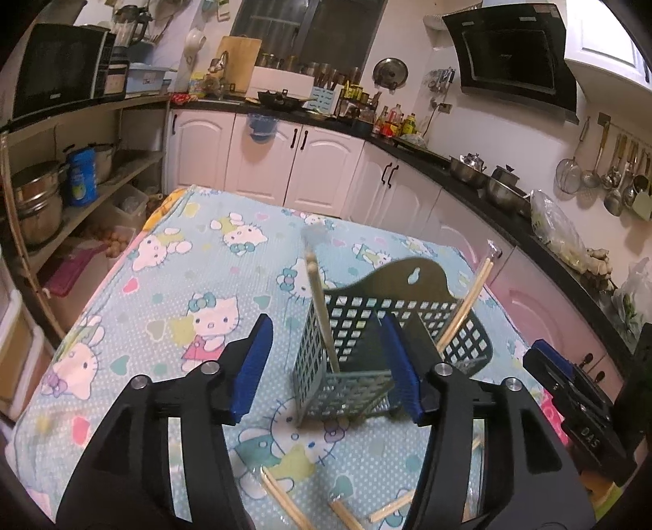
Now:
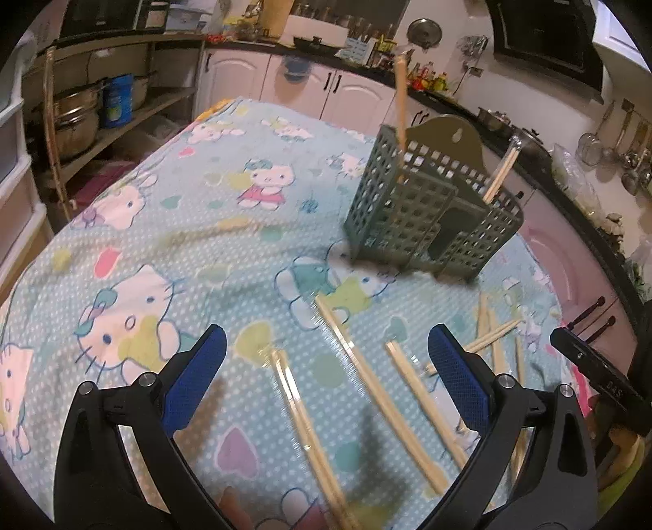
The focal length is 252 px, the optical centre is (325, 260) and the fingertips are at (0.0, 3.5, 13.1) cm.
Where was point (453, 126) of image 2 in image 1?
[409, 269]
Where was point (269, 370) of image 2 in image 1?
out of view
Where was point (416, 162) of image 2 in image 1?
[362, 317]
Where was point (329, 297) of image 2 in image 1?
[274, 468]
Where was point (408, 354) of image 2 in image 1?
[352, 507]
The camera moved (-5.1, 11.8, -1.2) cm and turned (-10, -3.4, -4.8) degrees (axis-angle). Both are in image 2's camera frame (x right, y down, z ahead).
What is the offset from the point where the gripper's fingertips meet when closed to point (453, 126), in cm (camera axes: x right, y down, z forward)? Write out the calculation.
Match in image 1: (409, 269)
Lens distortion: too large to triangulate
Estimated depth ≈ 21.2 cm
Right of the camera ≈ 13.4 cm
Down from the camera ≈ -14.0 cm
From the fingertips = (right, down, depth) - fingertips = (13.4, -14.0, 21.2) - (0.0, 3.5, 13.1) = (13.4, -17.5, 8.1) cm
Between the fingers? no
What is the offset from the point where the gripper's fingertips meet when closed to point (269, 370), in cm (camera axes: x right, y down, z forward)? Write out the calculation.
Match in image 1: out of view, so can't triangulate
Estimated depth ≈ 14.8 cm
Right of the camera ≈ -3.6 cm
Down from the camera ≈ 7.1 cm
From the fingertips = (right, down, depth) - fingertips = (-3.6, 7.1, 14.8) - (0.0, 3.5, 13.1) = (-3.6, 3.6, 1.7) cm
Between the fingers? no
